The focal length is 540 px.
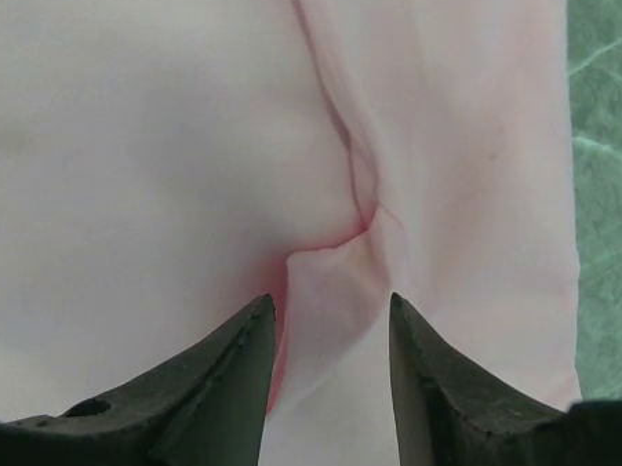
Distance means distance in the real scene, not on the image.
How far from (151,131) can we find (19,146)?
3.3 cm

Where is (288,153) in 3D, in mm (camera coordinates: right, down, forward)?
(-7, -25, 176)

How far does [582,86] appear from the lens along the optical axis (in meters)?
0.221

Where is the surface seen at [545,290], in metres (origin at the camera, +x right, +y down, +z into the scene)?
(0.112, 0.027, 0.252)

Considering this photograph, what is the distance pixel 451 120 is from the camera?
7.60 inches

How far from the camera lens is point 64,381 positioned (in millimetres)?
179

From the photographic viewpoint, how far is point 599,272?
277mm

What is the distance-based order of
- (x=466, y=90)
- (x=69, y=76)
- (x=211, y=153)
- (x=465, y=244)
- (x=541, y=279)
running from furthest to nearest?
1. (x=541, y=279)
2. (x=465, y=244)
3. (x=466, y=90)
4. (x=211, y=153)
5. (x=69, y=76)

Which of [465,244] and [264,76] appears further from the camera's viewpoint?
[465,244]

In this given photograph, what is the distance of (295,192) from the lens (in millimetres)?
182

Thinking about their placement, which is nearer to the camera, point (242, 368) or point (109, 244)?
point (242, 368)

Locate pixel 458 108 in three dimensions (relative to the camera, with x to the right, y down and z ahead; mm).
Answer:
(53, -45, 192)

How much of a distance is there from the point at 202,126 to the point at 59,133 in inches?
1.47

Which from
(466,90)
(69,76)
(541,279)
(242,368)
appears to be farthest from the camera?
(541,279)

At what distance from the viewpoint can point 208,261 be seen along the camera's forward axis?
0.180 meters

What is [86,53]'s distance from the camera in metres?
0.143

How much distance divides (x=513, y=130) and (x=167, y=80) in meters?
0.129

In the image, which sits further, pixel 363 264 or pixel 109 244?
pixel 363 264

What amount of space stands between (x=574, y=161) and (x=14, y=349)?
0.753 feet

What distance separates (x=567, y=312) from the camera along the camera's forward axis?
0.260m

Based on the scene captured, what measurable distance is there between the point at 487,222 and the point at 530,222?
23 millimetres

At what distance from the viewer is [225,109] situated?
162 mm

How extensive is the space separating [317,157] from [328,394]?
107 mm
